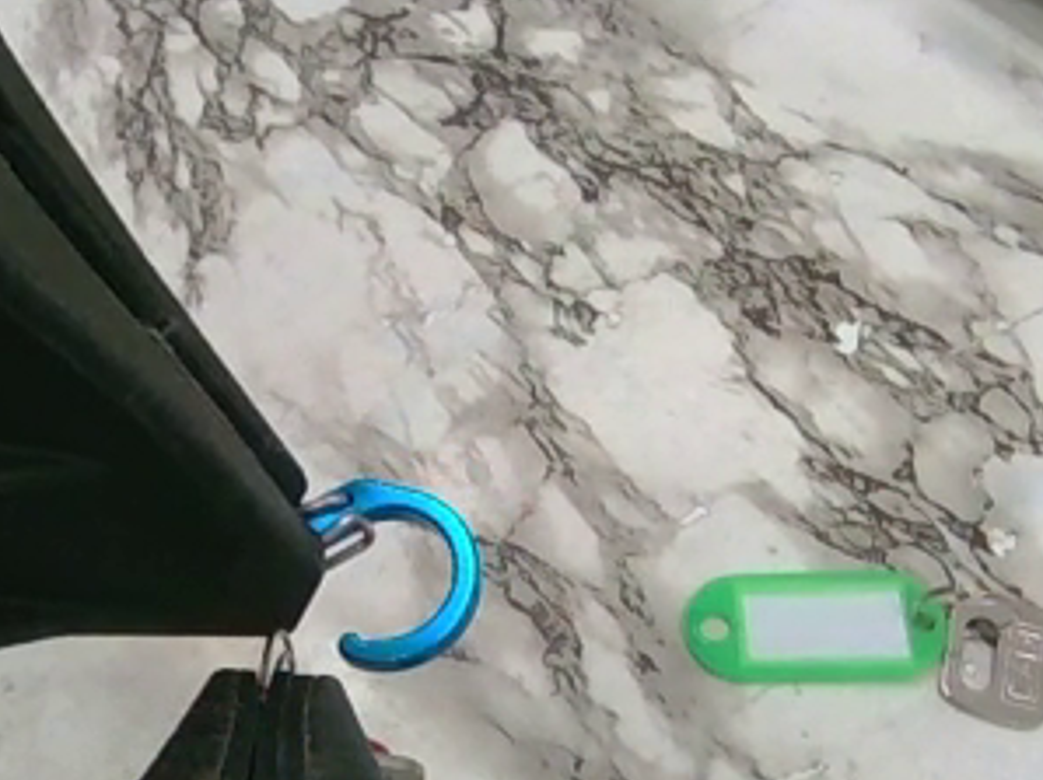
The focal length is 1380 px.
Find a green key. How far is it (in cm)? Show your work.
Pixel: (841, 624)
Edges: (684, 630), (946, 623)
Span in pixels = √((946 − 684)² + (630 − 623)²) = 262 px
True span ≈ 4.9 cm
Depth = focal length × true span ÷ span in pixels = 1380 × 4.9 ÷ 262 = 25.8 cm
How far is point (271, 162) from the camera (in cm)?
34.0
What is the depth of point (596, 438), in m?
0.29
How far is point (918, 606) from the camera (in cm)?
26.1
